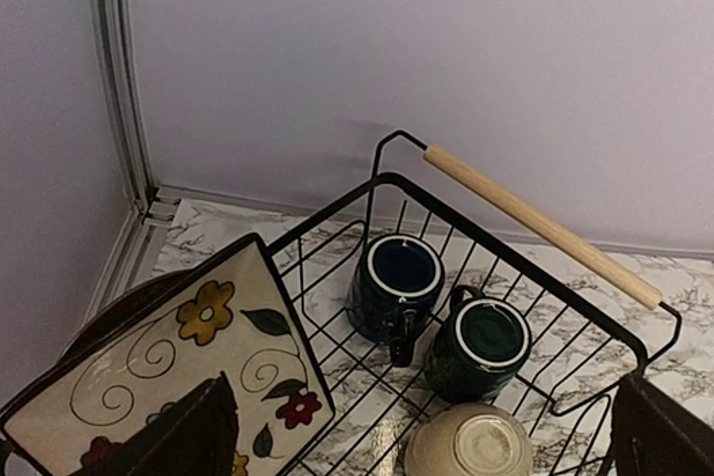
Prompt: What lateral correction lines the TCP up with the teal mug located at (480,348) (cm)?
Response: 5.2 cm right, more or less.

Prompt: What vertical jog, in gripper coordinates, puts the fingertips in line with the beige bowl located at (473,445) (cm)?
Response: It's 25.0 cm down.

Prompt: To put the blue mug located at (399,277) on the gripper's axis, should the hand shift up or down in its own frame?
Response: It's down.

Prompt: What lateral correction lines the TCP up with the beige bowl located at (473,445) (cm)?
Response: 4.4 cm right, more or less.

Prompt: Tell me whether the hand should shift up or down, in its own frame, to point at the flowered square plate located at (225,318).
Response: Move the gripper down.

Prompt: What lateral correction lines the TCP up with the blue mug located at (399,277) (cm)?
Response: 1.9 cm left, more or less.

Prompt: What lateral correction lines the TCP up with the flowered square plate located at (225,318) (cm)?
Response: 13.3 cm left, more or less.

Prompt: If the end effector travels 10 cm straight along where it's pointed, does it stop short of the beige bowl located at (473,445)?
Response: yes

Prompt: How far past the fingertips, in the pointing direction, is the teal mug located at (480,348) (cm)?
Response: 21.2 cm in the pointing direction.

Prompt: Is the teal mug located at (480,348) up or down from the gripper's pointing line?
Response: It's down.

